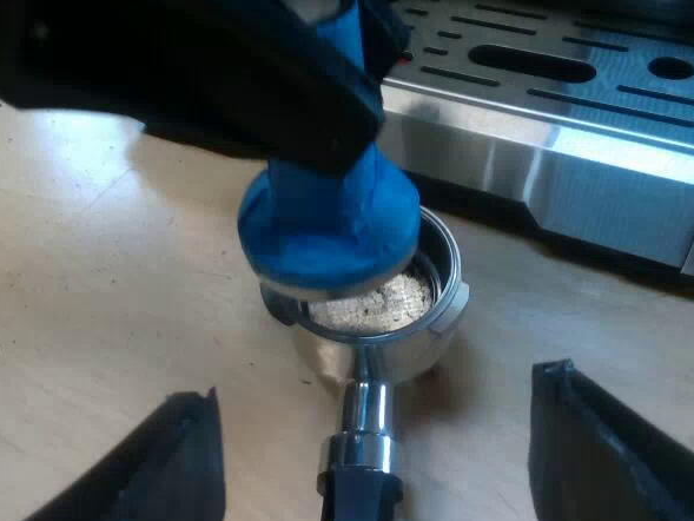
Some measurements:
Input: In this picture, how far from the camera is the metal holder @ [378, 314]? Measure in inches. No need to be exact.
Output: around 9 in
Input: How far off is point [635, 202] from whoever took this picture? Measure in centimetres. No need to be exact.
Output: around 27 cm
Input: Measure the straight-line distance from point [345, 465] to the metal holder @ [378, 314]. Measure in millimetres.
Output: around 48 mm
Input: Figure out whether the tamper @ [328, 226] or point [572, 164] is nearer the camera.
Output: the tamper @ [328, 226]
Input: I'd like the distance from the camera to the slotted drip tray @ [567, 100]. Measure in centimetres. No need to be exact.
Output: around 29 cm
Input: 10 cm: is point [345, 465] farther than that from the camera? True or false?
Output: true
